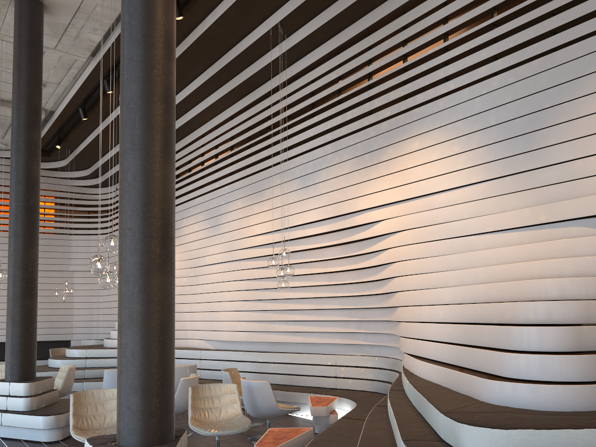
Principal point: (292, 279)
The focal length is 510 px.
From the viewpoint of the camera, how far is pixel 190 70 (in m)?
8.87

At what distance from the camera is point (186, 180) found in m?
10.8

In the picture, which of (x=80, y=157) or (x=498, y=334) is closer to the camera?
(x=498, y=334)

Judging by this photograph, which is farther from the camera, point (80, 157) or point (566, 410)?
point (80, 157)

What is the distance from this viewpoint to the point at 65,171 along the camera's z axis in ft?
48.6

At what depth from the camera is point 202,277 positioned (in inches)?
396

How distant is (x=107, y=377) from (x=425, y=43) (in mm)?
6267

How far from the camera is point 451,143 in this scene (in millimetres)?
5581

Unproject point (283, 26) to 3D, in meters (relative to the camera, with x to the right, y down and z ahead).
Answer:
(-0.12, -3.55, 7.22)

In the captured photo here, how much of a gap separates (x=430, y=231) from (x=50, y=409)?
5269 mm

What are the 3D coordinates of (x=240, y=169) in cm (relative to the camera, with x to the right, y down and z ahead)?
(-93, -196, 920)

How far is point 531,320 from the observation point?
12.7 feet

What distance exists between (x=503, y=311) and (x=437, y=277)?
141 cm

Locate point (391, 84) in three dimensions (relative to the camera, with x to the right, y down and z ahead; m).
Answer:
(1.23, -2.39, 6.30)

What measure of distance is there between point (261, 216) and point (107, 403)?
13.4 feet

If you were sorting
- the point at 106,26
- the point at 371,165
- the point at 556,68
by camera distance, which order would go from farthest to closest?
the point at 106,26
the point at 371,165
the point at 556,68

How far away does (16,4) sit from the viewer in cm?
713

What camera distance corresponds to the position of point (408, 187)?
603 cm

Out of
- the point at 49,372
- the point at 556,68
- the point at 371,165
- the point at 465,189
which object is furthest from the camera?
the point at 49,372

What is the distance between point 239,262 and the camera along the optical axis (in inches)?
357

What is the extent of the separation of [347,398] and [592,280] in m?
3.94

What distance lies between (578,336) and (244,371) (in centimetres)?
635
